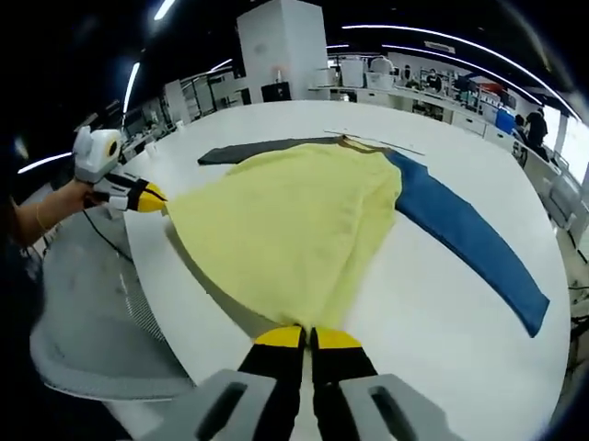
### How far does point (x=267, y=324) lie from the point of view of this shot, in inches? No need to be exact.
6 inches

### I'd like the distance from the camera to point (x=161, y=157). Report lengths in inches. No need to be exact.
26 inches

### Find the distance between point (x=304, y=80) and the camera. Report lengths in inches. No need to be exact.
83 inches

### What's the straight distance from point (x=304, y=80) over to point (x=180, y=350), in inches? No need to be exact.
120 inches

